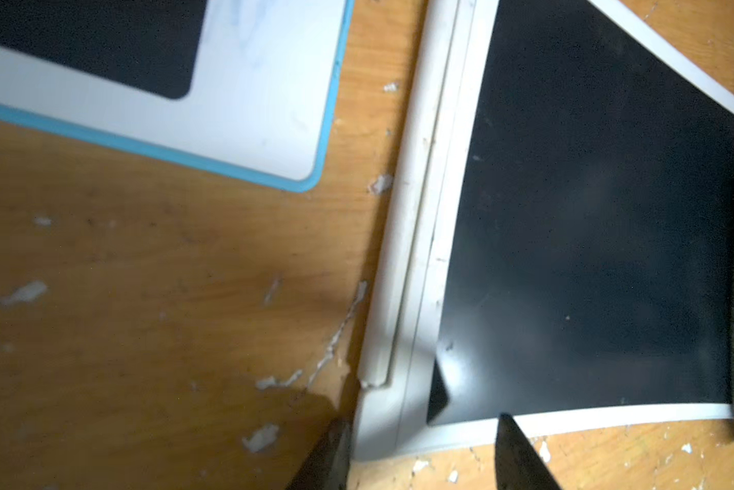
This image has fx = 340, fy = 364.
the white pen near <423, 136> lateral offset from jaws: Right by 0.3 cm
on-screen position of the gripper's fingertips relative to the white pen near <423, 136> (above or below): Below
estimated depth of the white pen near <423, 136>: 9.7 cm
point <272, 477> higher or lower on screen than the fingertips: Lower
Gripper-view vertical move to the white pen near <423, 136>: Up
